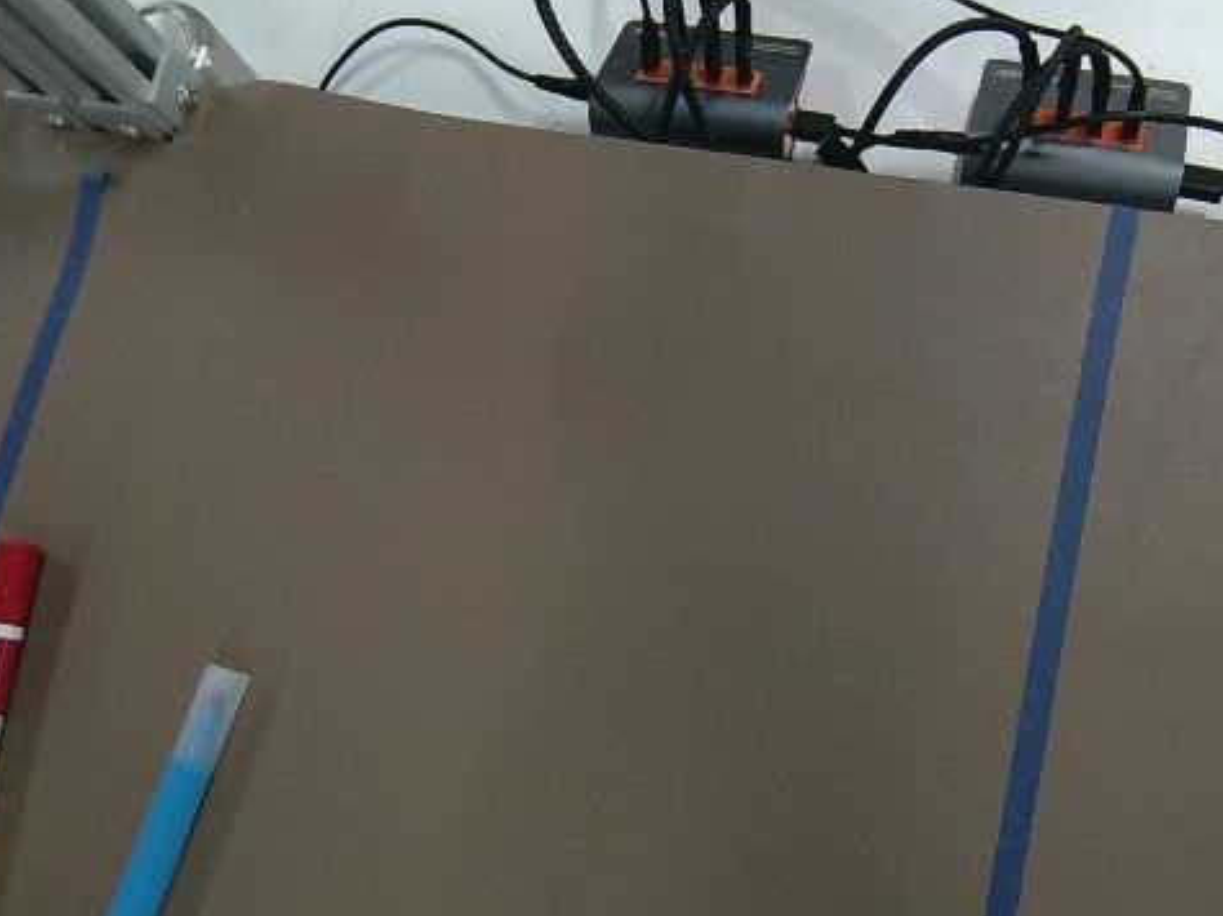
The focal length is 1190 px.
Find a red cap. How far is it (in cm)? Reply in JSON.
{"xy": [14, 576], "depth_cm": 44.3}
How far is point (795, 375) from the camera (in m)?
0.437
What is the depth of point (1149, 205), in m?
0.515
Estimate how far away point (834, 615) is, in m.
0.416
